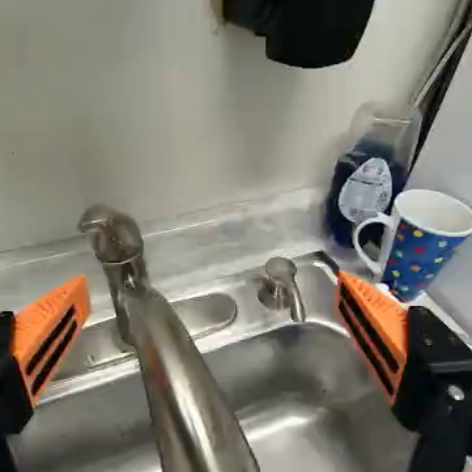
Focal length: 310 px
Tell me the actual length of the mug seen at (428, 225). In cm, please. 13.8 centimeters
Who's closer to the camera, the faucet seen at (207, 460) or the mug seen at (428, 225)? the faucet
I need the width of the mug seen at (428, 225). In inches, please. 3.4 inches
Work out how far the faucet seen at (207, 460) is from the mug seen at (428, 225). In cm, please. 35.9 centimeters
